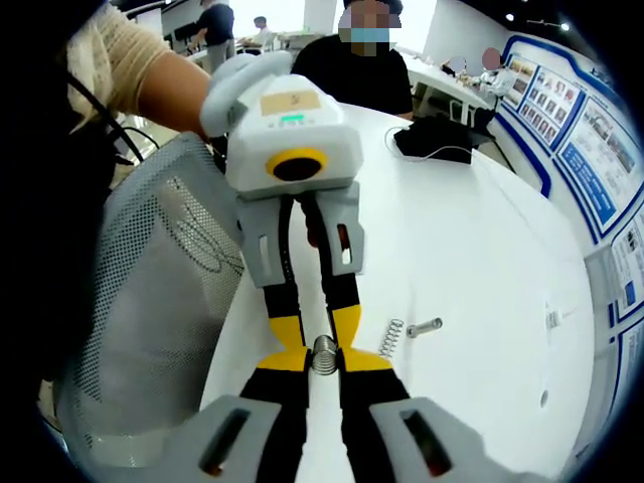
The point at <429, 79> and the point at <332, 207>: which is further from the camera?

the point at <429, 79>

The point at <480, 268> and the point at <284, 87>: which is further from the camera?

the point at <480, 268>

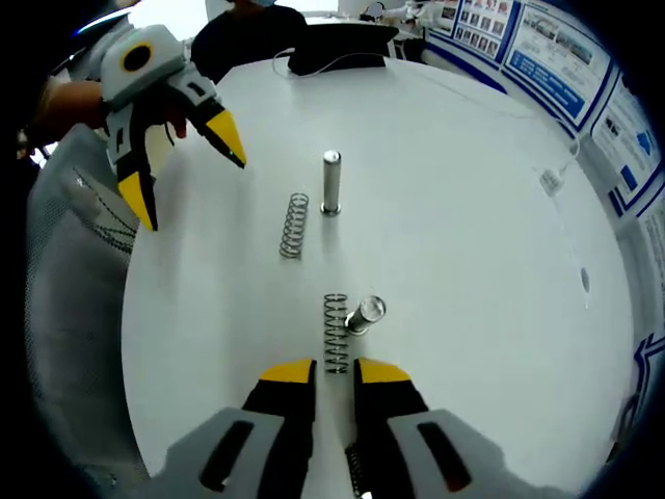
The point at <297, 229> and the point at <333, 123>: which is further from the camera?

the point at <333, 123>

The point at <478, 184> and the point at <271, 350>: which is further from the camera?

the point at <478, 184>

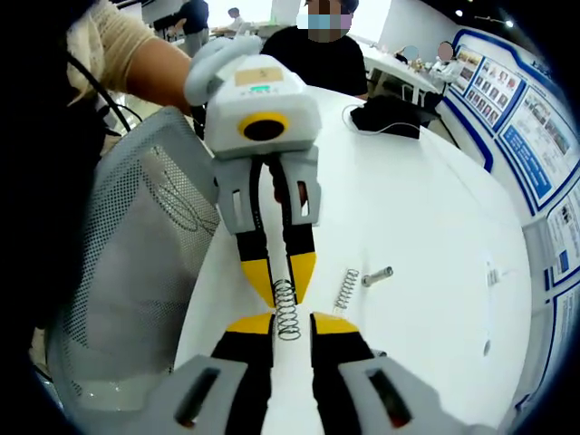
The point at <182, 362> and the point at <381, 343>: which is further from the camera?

the point at <381, 343>

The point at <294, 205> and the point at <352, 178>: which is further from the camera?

the point at <352, 178>

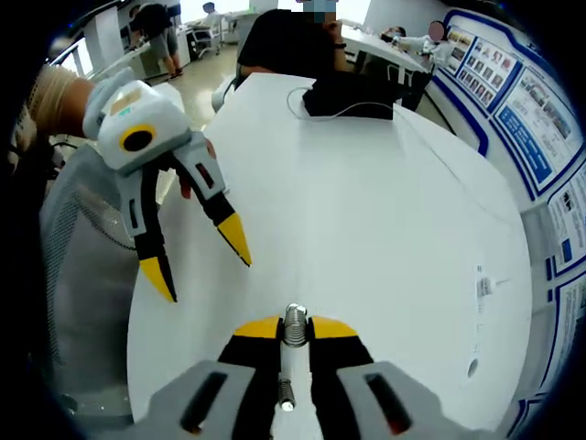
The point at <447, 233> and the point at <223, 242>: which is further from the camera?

the point at <447, 233>

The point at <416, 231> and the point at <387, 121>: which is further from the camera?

the point at <387, 121>

